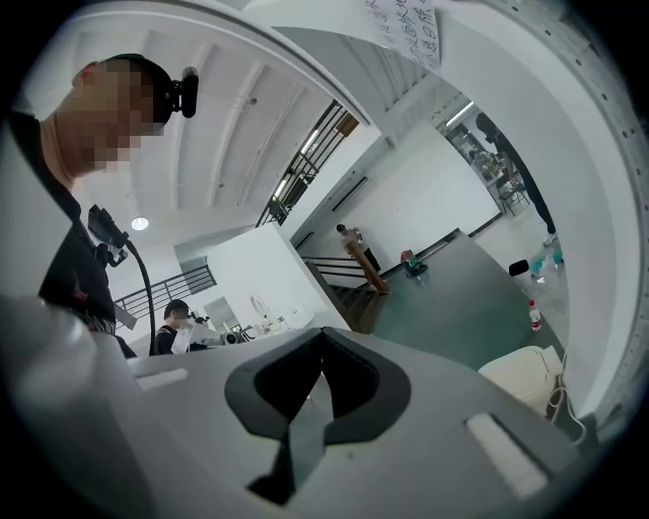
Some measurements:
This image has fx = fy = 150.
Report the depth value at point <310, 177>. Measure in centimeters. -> 321.0 cm.
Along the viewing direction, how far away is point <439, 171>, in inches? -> 100.1 in.
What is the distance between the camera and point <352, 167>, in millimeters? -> 2593 mm.
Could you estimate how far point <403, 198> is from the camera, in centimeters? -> 313.0 cm.
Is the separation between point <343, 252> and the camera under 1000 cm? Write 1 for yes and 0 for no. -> 1
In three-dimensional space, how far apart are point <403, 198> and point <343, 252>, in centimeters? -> 209.9 cm.
